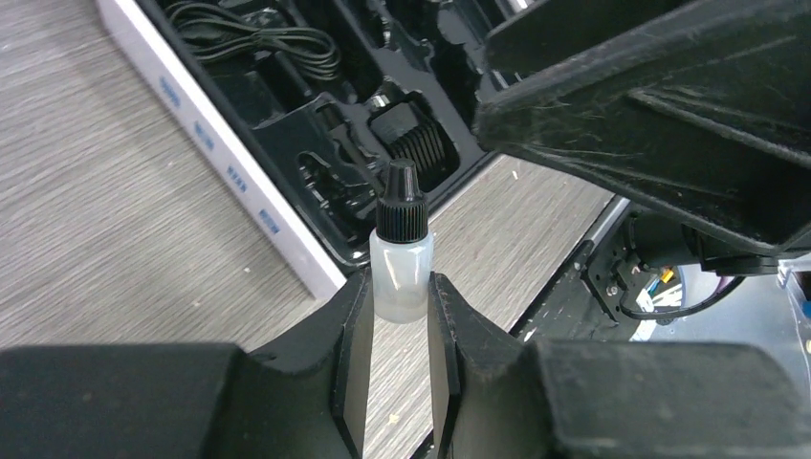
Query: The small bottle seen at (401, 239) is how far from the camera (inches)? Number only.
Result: 5
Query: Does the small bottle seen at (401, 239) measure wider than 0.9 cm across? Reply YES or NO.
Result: YES
